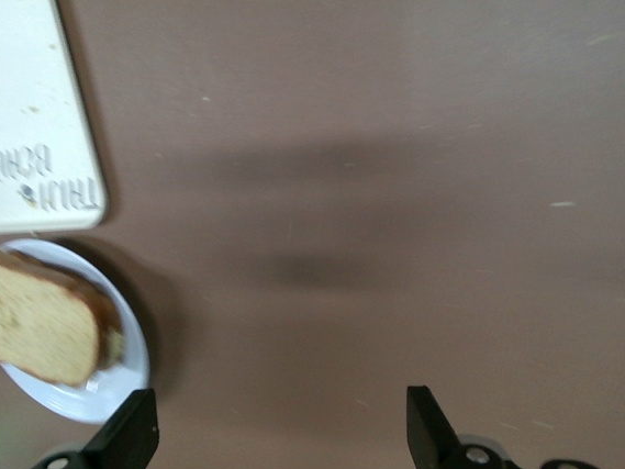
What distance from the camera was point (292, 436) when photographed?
0.442m

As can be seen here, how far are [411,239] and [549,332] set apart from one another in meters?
0.132

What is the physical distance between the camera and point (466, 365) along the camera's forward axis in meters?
0.364

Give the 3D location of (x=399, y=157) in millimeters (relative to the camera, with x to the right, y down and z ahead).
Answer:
(67, -59, 329)

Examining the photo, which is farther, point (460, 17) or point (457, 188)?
point (457, 188)

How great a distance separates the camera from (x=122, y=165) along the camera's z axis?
40.3cm

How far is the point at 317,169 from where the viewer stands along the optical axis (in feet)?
1.148

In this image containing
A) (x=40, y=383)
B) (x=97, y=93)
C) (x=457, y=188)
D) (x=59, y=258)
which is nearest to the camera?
(x=457, y=188)

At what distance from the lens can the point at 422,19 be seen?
297mm

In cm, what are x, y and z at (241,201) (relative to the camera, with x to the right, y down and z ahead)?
(-6.3, -2.9, 37.8)

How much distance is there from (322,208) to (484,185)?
12.8 cm

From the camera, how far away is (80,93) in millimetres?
391

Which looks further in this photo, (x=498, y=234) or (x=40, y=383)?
(x=40, y=383)

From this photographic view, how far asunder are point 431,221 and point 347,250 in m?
0.074

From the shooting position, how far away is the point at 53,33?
37.9 centimetres

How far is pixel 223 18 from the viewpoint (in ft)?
1.101

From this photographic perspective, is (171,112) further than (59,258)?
No

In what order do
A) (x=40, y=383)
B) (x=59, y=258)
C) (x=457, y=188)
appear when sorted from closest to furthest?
(x=457, y=188), (x=59, y=258), (x=40, y=383)

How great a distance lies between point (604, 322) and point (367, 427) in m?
0.228

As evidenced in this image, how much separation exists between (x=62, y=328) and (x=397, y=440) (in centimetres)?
33.4

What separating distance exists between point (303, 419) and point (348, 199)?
0.235m

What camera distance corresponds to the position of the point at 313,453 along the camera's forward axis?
441 millimetres

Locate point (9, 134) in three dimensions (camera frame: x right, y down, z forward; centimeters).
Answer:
(-30.8, -10.2, 42.9)
